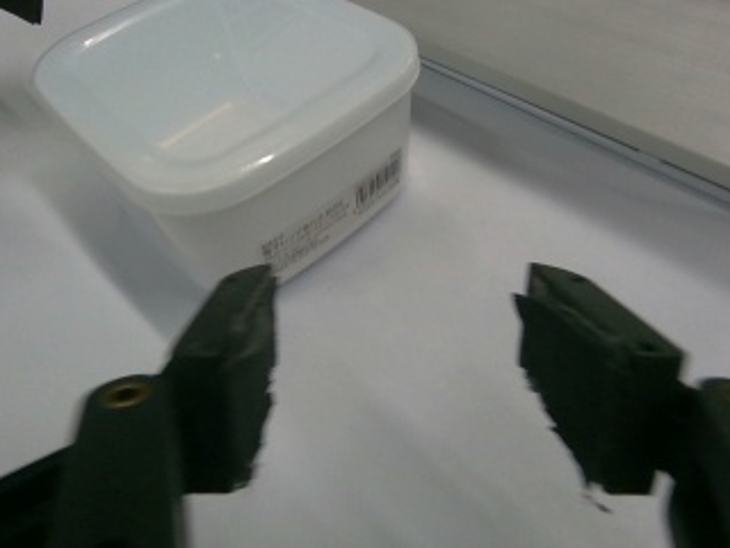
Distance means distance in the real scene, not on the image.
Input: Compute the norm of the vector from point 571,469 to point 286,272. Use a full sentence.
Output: Taking depth into account, point 571,469 and point 286,272 are 11.7cm apart.
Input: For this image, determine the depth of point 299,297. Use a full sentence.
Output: The depth of point 299,297 is 19.3cm.
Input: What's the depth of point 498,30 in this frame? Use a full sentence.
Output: In this image, the depth of point 498,30 is roughly 26.1cm.
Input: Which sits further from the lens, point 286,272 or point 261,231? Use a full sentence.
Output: Depth comparison of point 261,231 and point 286,272: the farther is point 286,272.
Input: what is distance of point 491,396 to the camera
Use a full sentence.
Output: The distance from the camera to point 491,396 is 16.5cm.
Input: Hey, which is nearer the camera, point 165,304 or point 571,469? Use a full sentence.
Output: Comparing point 165,304 and point 571,469, the smaller distance from the camera belongs to point 571,469.
